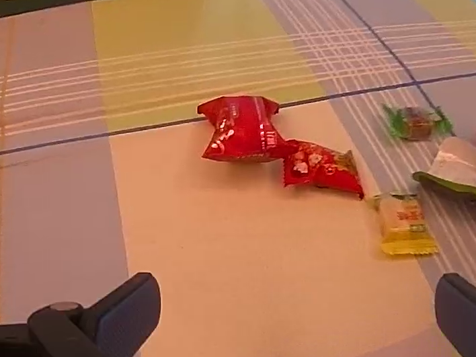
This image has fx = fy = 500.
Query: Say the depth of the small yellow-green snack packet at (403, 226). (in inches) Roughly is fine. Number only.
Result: 10
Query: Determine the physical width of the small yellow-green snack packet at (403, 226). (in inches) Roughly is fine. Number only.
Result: 1
